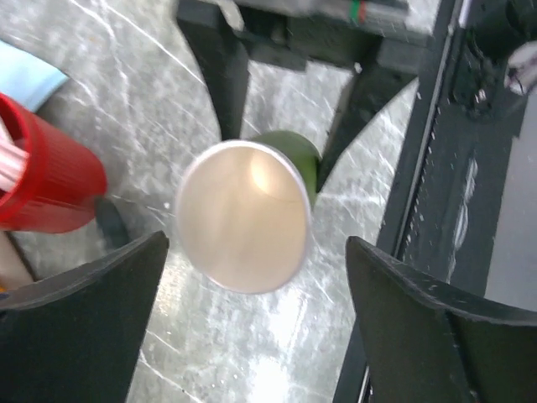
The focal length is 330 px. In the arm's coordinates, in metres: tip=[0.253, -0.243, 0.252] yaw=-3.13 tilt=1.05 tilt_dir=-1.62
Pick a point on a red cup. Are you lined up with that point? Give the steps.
Red cup: pixel (51, 199)
Going straight down, the gripper lands at: (247, 246)
Error right in the picture: about -0.162 m
Error up in the picture: about 0.037 m
Picture right, in the arm's axes = (cos(yaw), sin(yaw)) = (cos(-3.13), sin(-3.13)) = (-1.000, -0.012)
Picture up, in the arm's axes = (-sin(yaw), cos(yaw)) = (0.012, -1.000)
Move = error right * picture right + error up * picture up = -0.162 * (-1.000, -0.012) + 0.037 * (0.012, -1.000) = (0.162, -0.035) m
Goal = tip + move = (0.253, -0.243) + (0.162, -0.035) = (0.415, -0.278) m
Length of the move = sqrt(0.162^2 + (-0.035)^2) = 0.166 m
Lined up (within 0.02 m)? 0.166 >= 0.02, so no
